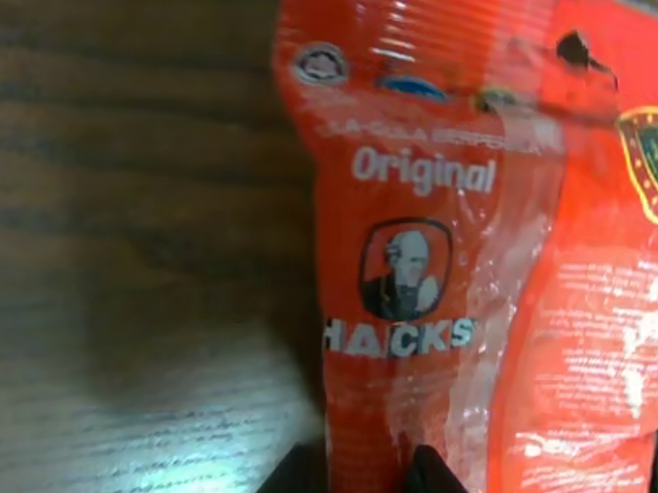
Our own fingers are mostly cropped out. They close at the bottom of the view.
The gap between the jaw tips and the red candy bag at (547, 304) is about 54 mm.
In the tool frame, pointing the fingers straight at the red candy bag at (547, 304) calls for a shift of 41 mm right and 20 mm up.
